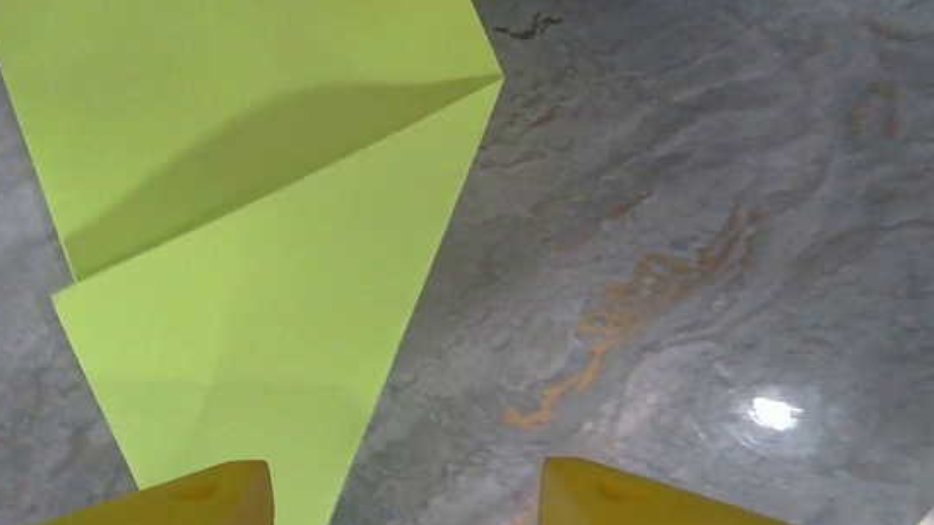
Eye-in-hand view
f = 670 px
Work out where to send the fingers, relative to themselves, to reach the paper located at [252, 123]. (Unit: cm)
left by 3.0 cm / up by 3.7 cm / forward by 5.9 cm

